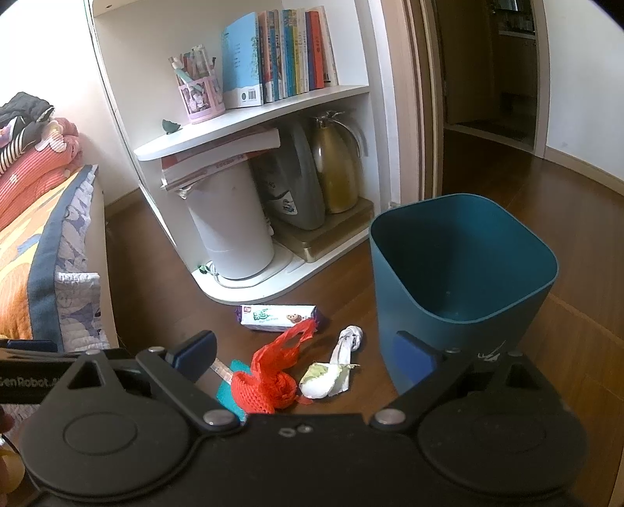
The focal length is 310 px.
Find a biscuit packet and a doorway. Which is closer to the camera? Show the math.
Biscuit packet: at (261, 317), depth ~ 66.1 cm
Doorway: at (479, 111), depth ~ 159.8 cm
Compare the depths: 66.1 < 159.8
Answer: biscuit packet
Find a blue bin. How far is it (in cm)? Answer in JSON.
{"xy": [464, 277], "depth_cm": 52.2}
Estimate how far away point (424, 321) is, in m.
0.306
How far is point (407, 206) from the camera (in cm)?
43.9
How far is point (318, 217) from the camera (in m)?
0.781
